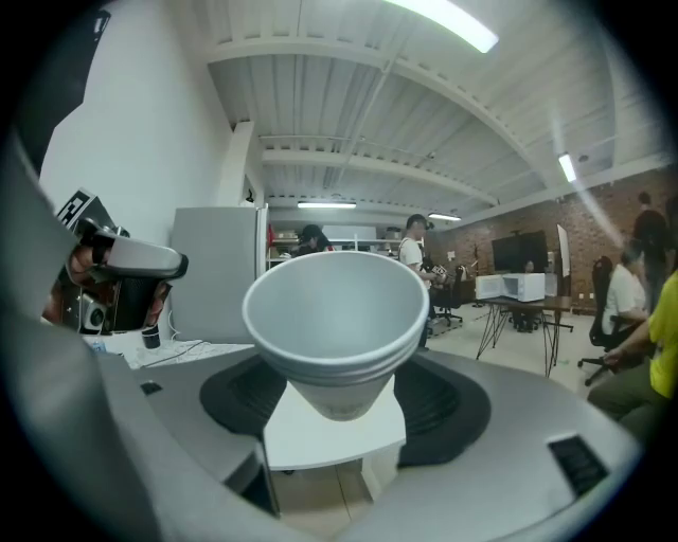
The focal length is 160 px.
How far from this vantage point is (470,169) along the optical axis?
7.146 ft

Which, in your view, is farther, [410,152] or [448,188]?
[448,188]

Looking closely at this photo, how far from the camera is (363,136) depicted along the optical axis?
177.2 centimetres

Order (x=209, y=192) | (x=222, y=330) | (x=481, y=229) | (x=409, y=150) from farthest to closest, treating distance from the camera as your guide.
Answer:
(x=481, y=229) → (x=409, y=150) → (x=209, y=192) → (x=222, y=330)

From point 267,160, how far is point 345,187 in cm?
173.4

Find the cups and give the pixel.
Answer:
(336, 309)

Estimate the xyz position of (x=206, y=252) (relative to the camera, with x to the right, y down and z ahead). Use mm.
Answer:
(-704, -76, 697)

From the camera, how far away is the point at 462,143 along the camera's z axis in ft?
5.32

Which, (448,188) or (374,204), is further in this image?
(374,204)

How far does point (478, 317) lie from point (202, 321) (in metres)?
4.29

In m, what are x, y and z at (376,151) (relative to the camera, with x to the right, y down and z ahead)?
(0.570, -1.756, 2.088)

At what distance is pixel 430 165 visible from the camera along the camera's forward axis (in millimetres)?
2286

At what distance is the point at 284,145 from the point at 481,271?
5.25m

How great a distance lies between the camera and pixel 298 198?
348.7 centimetres

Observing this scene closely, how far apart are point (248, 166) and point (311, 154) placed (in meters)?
1.02

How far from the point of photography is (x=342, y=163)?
83.78 inches

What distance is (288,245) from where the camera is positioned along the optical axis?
3.42m

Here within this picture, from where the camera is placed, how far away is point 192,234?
665 mm
